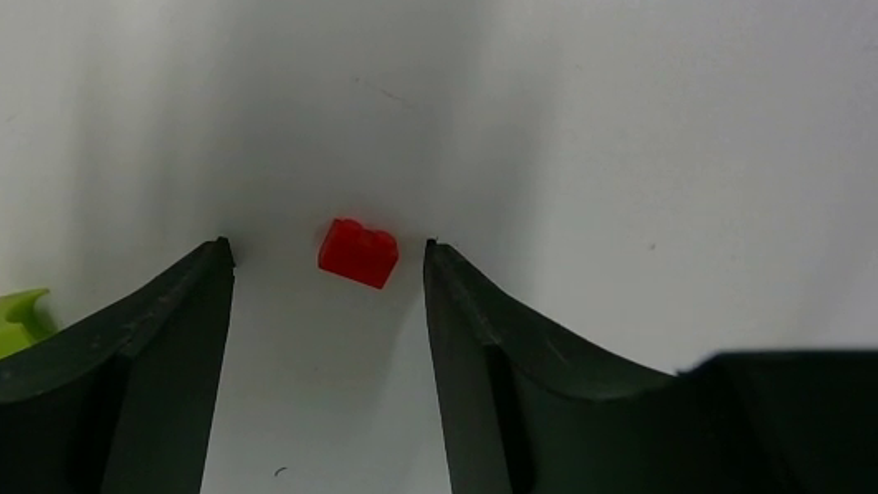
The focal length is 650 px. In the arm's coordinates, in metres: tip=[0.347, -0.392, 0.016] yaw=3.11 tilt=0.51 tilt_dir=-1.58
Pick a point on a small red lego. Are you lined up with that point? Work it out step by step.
Small red lego: pixel (361, 255)
Where the gripper would land: (325, 258)
Error right in the picture ≈ 0.008 m
Error up in the picture ≈ 0.000 m
Picture right, in the arm's axes = (cos(yaw), sin(yaw)) = (cos(3.11), sin(3.11)) = (-1.000, 0.032)
Picture up, in the arm's axes = (-sin(yaw), cos(yaw)) = (-0.032, -1.000)
Move = error right × picture right + error up × picture up = 0.008 × (-1.000, 0.032) + 0.000 × (-0.032, -1.000) = (-0.008, 0.000) m
Target = tip + move = (0.347, -0.392) + (-0.008, 0.000) = (0.339, -0.392) m
Length of the move = √((-0.008)² + 0.000²) = 0.008 m
Lined up (within 0.02 m)? 0.008 < 0.02, so yes
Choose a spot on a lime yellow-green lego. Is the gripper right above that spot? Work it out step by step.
Lime yellow-green lego: pixel (12, 324)
Where the gripper would land: (325, 258)
Error right in the picture ≈ -0.070 m
Error up in the picture ≈ -0.011 m
Picture right, in the arm's axes = (cos(yaw), sin(yaw)) = (cos(3.11), sin(3.11)) = (-1.000, 0.032)
Picture up, in the arm's axes = (-sin(yaw), cos(yaw)) = (-0.032, -1.000)
Move = error right × picture right + error up × picture up = -0.070 × (-1.000, 0.032) + (-0.011) × (-0.032, -1.000) = (0.070, 0.009) m
Target = tip + move = (0.347, -0.392) + (0.070, 0.009) = (0.417, -0.383) m
Length of the move = √(0.070² + 0.009²) = 0.071 m
Lined up (within 0.02 m)? 0.071 ≥ 0.02, so no
